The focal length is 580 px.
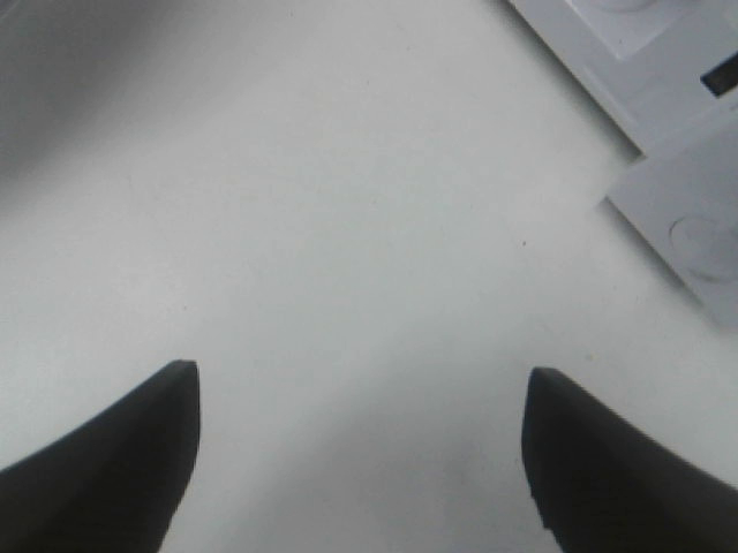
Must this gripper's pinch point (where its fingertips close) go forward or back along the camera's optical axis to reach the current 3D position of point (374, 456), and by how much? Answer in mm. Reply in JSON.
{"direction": "forward", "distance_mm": 133}

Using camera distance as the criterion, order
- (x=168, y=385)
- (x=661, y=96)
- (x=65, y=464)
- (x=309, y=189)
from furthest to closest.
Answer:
(x=309, y=189) → (x=661, y=96) → (x=168, y=385) → (x=65, y=464)

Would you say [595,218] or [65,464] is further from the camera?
[595,218]

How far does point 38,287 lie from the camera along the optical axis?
0.817 ft

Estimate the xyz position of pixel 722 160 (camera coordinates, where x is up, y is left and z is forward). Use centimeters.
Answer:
(3.7, -13.7, 22.7)

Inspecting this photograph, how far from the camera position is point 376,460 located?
25.3 centimetres

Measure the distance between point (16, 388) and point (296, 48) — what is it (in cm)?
20.1

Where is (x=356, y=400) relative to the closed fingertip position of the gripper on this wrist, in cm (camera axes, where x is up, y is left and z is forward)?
(-3.4, 0.6, 13.7)

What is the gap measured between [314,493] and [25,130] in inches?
8.14

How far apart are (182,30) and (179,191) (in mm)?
84

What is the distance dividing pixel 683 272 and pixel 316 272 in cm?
17.7

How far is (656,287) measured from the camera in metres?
0.301

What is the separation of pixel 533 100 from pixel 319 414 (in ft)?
0.648

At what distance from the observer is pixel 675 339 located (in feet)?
0.969

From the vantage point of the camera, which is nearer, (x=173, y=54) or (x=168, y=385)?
(x=168, y=385)

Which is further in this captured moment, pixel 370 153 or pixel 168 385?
pixel 370 153

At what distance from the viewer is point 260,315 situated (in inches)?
10.18

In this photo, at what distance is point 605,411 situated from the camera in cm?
9.9

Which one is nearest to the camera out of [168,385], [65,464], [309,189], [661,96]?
[65,464]

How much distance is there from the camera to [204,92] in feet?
0.924

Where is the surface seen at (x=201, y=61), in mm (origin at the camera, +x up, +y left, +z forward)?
(95, 83, 285)

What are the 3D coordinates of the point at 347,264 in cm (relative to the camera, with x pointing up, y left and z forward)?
(-0.4, 1.0, 27.1)

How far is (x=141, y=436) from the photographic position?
8.6 centimetres

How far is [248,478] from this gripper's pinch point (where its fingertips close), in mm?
146

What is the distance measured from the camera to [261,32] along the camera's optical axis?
29.4 cm

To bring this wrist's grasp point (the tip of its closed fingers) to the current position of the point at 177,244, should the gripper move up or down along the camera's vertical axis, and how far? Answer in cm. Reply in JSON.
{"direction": "up", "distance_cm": 3.6}

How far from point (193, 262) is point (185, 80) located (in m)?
0.091
